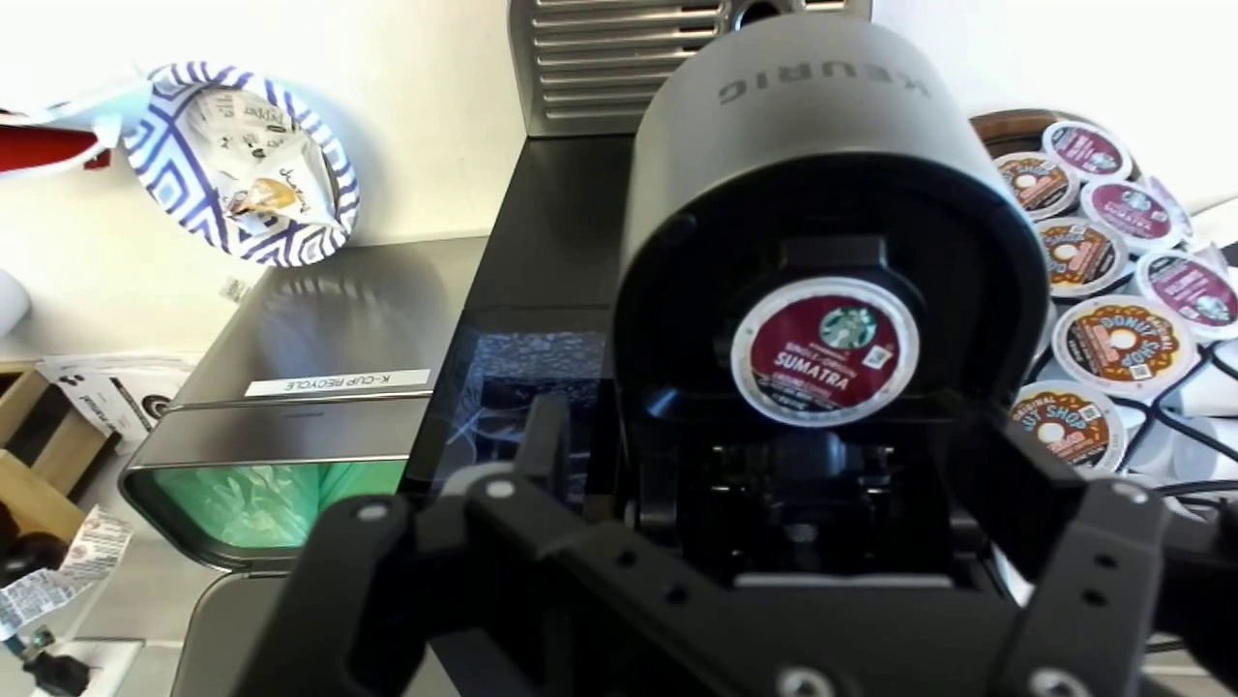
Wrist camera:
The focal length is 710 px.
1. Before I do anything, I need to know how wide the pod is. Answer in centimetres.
I'd say 5.1 cm.
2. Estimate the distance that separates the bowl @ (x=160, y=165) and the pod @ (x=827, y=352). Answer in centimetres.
I get 49.0 cm.
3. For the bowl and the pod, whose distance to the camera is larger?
The bowl is more distant.
